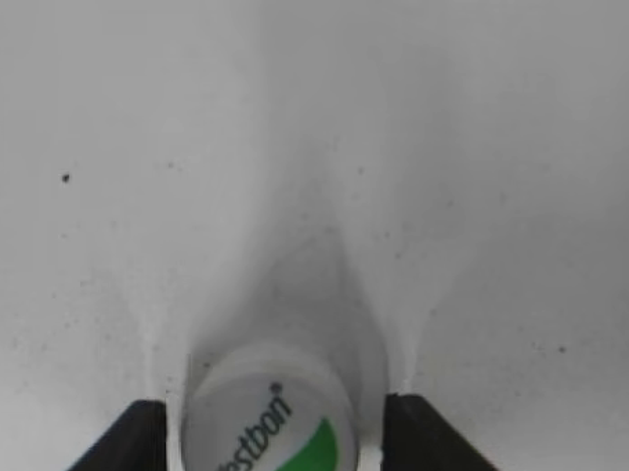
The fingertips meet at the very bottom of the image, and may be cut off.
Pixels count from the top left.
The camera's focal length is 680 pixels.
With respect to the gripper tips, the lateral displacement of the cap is 0.1 cm to the left.
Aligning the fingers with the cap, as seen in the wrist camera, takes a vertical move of 0.6 cm up.
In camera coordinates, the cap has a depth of 11.1 cm.
